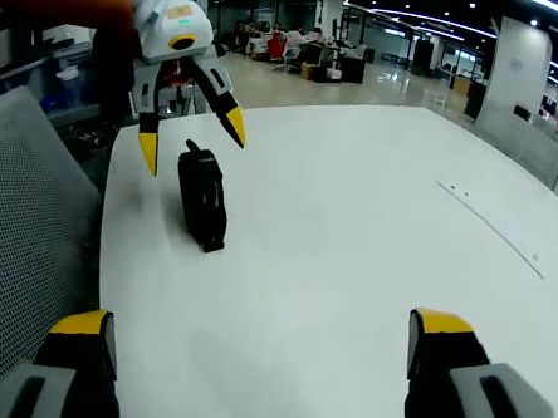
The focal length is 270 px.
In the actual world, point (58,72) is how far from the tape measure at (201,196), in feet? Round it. approx. 4 ft
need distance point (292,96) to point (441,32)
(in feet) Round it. approx. 15 ft
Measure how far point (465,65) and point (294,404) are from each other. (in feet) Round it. approx. 22 ft
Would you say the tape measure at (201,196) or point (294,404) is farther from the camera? the tape measure at (201,196)
